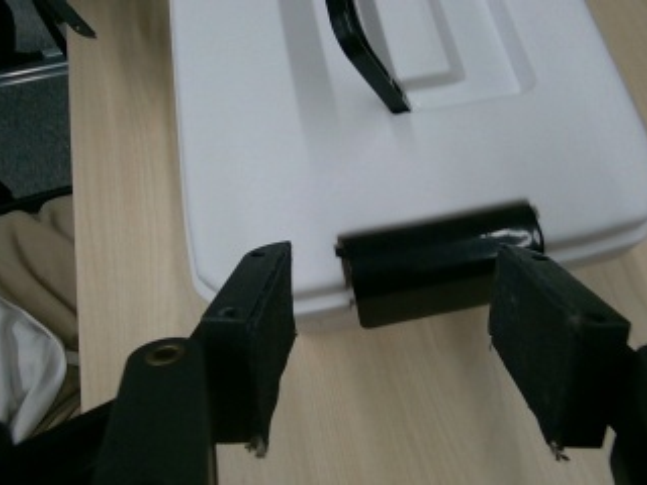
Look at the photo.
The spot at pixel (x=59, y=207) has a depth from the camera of 430 mm.
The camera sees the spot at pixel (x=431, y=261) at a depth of 150 mm.
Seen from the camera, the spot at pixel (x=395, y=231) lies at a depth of 153 mm.
